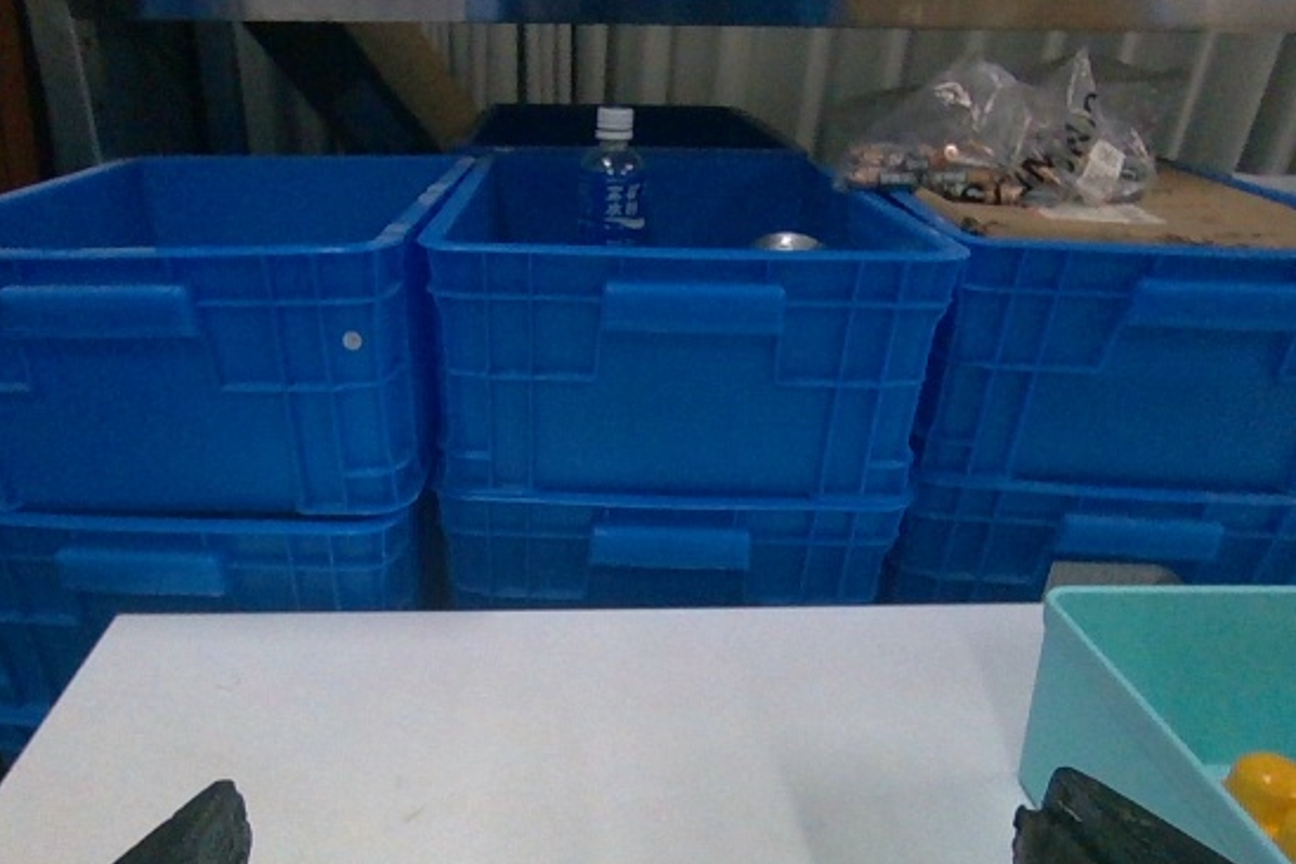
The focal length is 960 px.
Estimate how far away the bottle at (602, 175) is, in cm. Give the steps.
Real span ~ 5.6 cm
Edges: (579, 175), (643, 175)
Apparent span = 643 - 579 = 64 px
Distance from the camera = focal length * real span / apparent span = 960 * 5.6 / 64 = 84.0 cm
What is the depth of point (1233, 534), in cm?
65.1
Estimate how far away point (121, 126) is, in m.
0.982
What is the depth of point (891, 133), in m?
0.778
